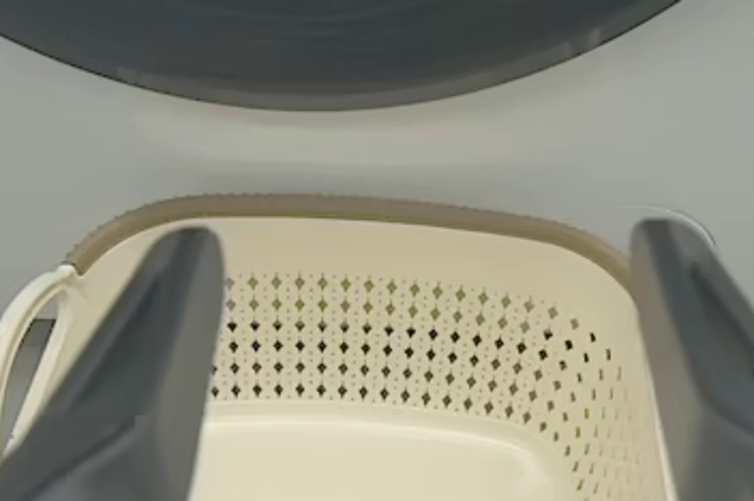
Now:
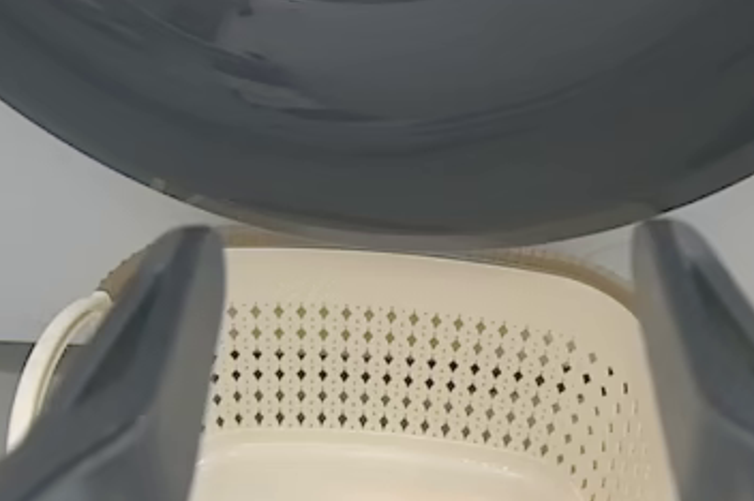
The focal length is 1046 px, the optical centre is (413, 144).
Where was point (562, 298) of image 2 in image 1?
[545, 265]
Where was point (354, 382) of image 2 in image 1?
[332, 352]
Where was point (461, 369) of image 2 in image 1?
[441, 337]
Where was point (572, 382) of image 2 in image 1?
[555, 349]
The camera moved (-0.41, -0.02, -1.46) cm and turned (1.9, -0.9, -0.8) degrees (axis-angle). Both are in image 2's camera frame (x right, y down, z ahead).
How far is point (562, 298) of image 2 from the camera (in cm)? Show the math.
In image 1: (545, 265)
Lens distortion: small
Corrected for the turn = (545, 265) rotated by (-1.9, 0.9, 0.8) degrees = (560, 303)
Disparity in y = 303 - 298 = 5 px, too small to triangulate
Depth ≈ 52.8 cm
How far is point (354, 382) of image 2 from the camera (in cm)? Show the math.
In image 1: (332, 352)
Lens distortion: small
Corrected for the turn = (332, 352) rotated by (-1.9, 0.9, 0.8) degrees = (345, 387)
Disparity in x = 345 - 354 = -9 px, too small to triangulate
Depth ≈ 57.2 cm
